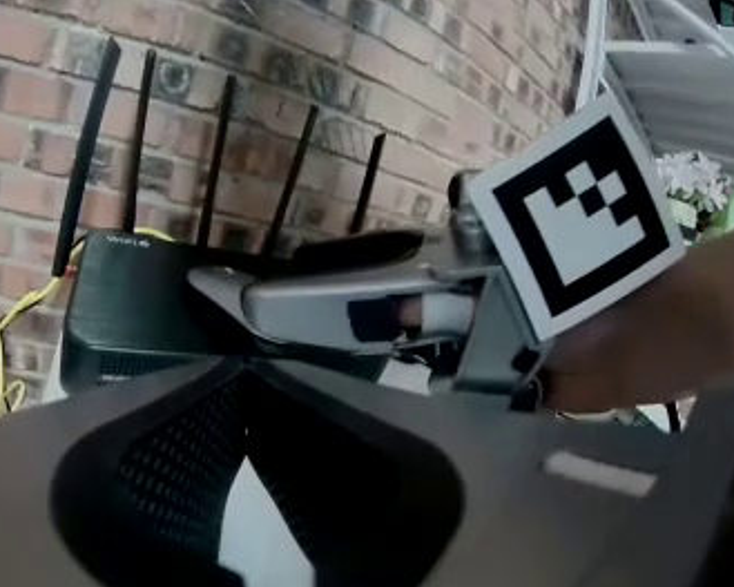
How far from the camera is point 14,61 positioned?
160 mm

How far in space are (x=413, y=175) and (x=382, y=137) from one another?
0.729 ft

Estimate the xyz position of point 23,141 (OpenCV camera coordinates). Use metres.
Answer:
(-0.361, -0.144, 0.209)

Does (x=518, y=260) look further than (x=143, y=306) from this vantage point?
No

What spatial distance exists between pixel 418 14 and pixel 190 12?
1.164ft

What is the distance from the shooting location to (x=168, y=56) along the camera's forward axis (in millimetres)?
263

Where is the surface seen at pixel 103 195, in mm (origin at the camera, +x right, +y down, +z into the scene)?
(-297, -100, 295)

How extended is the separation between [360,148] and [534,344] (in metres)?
0.41

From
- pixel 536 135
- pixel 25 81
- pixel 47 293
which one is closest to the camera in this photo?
pixel 25 81

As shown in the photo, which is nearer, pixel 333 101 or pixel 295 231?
pixel 333 101

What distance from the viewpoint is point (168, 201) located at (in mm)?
346

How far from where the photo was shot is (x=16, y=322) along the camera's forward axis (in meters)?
0.29

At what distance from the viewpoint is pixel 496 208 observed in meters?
0.12

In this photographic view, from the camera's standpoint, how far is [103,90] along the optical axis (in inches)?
6.22

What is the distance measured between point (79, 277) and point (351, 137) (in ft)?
1.31

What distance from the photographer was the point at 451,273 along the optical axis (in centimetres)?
13.7

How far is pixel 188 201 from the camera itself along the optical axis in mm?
361

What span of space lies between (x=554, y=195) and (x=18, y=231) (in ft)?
1.57

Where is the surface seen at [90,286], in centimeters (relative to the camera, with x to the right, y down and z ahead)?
(-17.3, 0.6, 17.2)

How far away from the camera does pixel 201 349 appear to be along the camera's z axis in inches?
7.27

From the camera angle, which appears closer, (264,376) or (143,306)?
(264,376)

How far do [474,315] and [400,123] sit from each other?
0.44 m

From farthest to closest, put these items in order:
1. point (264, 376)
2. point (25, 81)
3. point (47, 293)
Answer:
point (47, 293) → point (25, 81) → point (264, 376)
